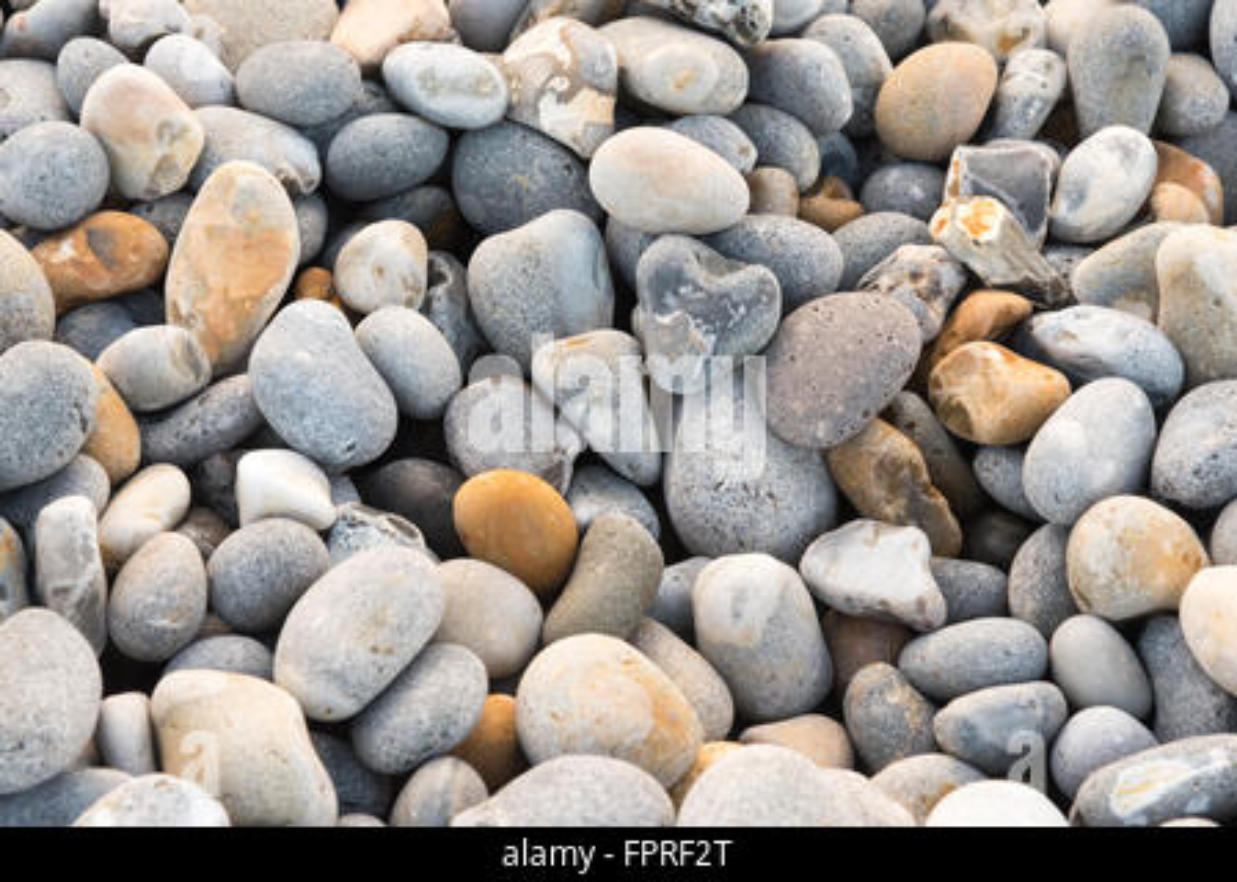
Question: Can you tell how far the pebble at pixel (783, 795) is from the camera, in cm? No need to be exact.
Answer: It's about 56 cm away.

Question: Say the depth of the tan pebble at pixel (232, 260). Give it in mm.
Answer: Looks like 726 mm.

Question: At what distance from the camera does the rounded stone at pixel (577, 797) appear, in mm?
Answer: Somewhere near 573 mm.

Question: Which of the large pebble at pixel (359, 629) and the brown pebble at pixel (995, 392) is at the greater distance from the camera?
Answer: The brown pebble, it's more distant.

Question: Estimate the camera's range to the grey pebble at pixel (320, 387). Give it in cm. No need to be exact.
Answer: Maybe 69 cm.

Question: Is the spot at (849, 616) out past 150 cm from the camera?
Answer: No

